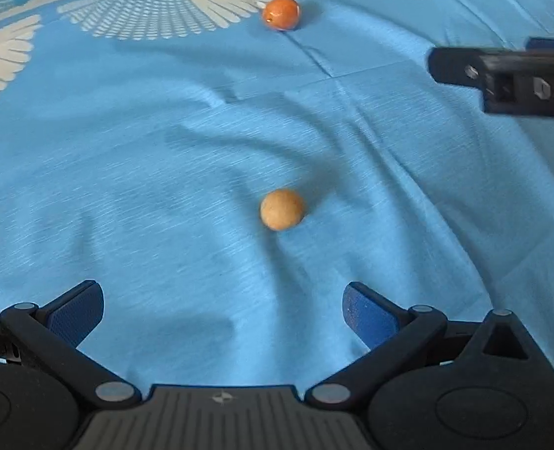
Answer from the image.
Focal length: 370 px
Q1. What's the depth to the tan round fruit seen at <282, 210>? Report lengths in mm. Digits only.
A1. 223

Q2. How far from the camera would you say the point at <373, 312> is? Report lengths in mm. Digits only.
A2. 120

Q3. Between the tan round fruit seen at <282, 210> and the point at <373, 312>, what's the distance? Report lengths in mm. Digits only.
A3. 113

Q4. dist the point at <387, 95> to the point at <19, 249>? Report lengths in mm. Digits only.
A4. 320

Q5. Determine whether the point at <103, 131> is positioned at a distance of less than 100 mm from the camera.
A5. no

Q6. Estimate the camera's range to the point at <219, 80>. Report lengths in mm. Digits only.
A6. 286

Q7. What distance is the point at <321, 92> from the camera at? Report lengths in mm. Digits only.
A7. 295

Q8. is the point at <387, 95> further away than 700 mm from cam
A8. no

